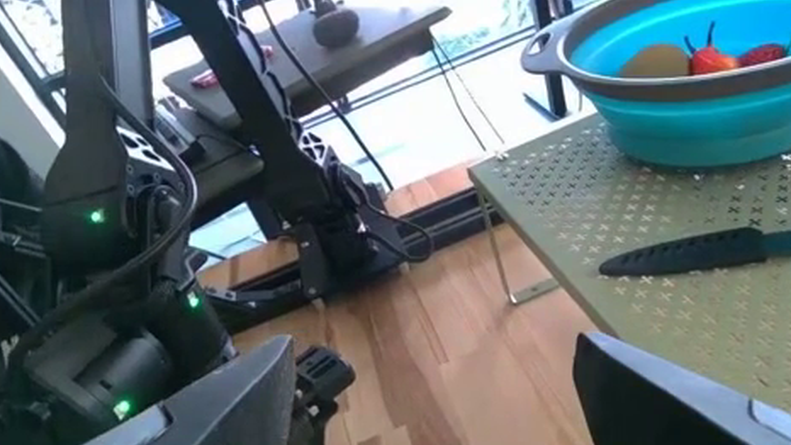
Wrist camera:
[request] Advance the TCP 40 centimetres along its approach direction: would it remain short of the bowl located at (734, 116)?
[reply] No.
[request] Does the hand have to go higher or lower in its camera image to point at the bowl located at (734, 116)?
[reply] Up.
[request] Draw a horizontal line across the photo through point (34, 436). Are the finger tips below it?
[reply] No.
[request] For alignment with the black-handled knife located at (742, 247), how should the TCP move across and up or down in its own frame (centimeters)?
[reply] Right 17.2 centimetres, then down 3.9 centimetres.
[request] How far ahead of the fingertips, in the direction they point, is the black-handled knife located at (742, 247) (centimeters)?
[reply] 17.3 centimetres.
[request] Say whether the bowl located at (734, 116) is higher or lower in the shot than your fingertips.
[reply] Higher.
